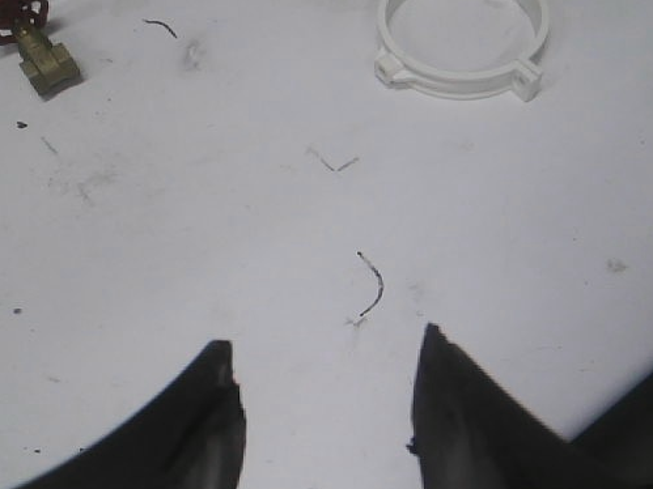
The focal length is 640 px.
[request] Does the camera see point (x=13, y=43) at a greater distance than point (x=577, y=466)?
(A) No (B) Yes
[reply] (B)
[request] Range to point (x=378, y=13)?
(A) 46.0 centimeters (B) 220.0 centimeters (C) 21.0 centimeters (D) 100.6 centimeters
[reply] (A)
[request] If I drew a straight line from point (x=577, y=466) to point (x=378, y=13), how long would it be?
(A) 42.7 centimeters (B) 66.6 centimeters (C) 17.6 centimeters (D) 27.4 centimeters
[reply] (A)
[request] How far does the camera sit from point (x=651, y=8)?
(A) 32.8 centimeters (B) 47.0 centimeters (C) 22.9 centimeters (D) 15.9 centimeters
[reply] (B)
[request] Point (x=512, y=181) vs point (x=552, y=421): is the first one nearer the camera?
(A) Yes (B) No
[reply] (B)
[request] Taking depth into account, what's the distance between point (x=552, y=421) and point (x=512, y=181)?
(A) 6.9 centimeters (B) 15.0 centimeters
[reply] (B)
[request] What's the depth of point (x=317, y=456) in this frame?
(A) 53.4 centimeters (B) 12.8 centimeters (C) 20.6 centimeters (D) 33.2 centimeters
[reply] (D)
